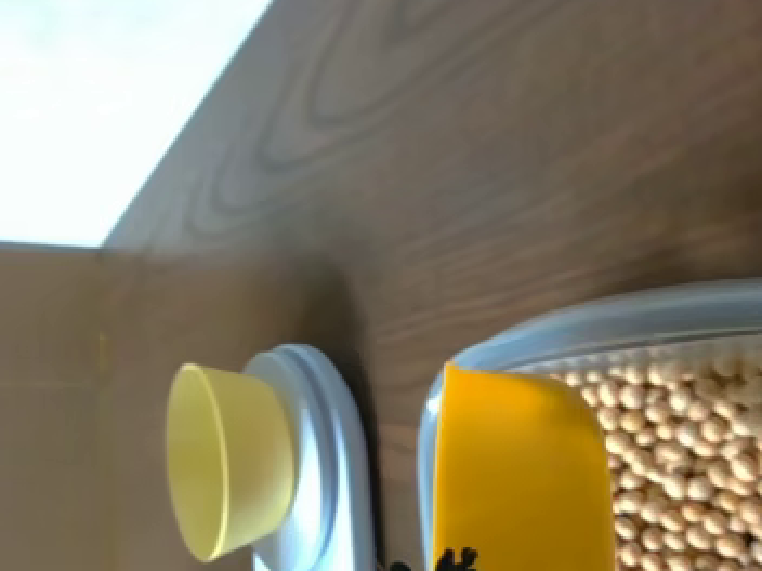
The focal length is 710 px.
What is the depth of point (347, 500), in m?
0.393
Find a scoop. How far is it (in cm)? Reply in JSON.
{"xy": [524, 492], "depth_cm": 11.6}
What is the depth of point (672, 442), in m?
0.186
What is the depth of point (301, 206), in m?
0.479
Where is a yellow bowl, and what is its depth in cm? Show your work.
Position in the image: (230, 448)
Edge pixels: (230, 373), (230, 550)
Size in the image = 550 - 373 = 177 px
Real size ~ 10.1 cm
Depth = focal length * real size / size in the image = 710 * 10.1 / 177 = 40.5 cm
